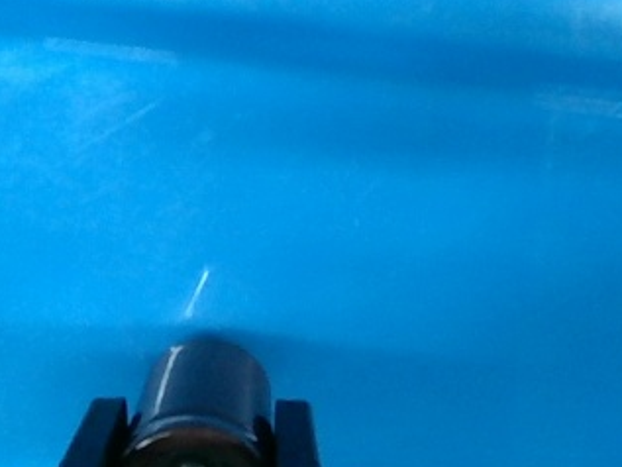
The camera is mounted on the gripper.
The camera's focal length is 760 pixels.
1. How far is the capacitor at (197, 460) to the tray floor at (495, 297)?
9 cm
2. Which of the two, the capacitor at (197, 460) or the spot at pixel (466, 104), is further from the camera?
the spot at pixel (466, 104)
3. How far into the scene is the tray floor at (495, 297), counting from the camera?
19 cm
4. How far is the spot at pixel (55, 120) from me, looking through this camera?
17 cm
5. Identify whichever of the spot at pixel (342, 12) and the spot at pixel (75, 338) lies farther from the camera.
the spot at pixel (75, 338)
